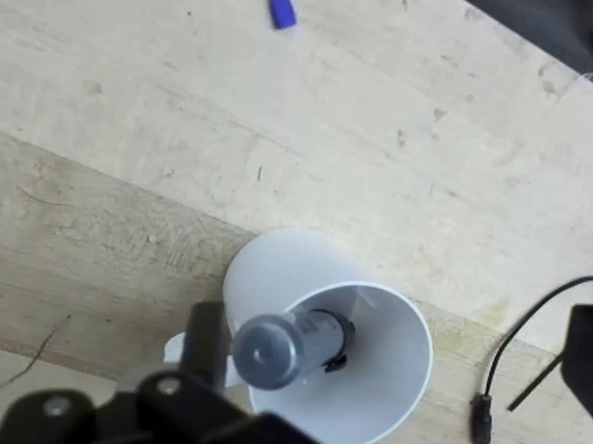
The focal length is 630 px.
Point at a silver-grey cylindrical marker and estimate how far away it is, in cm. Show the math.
Location: (289, 343)
Edges: (288, 312), (295, 379)
Span in pixels = √((295 - 288)² + (379 - 312)²) = 67 px
Real span ≈ 1.8 cm
Depth = focal length × real span / span in pixels = 630 × 1.8 / 67 = 16.9 cm
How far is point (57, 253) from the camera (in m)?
0.276
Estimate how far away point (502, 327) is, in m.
0.351
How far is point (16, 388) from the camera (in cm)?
29.2
